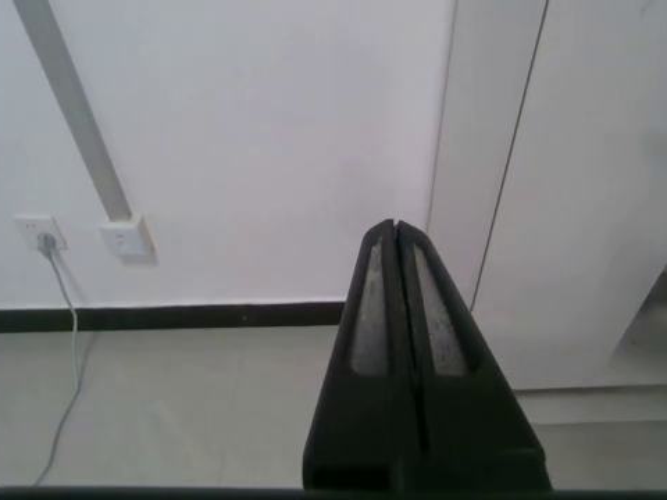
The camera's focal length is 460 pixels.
**Question:** Is pixel (27, 121) nearer to the camera than pixel (270, 350), or the other way round?
**Answer:** Pixel (27, 121)

**Question:** Which of pixel (306, 304) and pixel (85, 79) is at the front, depth-wise?
**Answer:** Pixel (85, 79)

**Question:** Find the depth of pixel (54, 320).
**Answer:** About 42.7 inches

**Question:** What is the depth value of pixel (64, 278)?
**Answer:** About 40.1 inches

**Question:** Depth to pixel (34, 57), please.
**Answer:** About 28.3 inches

